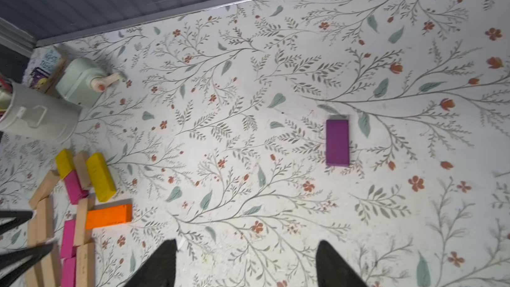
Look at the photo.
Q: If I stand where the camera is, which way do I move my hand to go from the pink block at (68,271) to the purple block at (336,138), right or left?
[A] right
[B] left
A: A
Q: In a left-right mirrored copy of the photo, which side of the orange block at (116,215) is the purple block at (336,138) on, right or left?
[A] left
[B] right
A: A
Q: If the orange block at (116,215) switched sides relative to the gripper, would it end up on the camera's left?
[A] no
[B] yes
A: A
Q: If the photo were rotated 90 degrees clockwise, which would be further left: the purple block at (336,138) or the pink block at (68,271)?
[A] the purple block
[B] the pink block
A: B
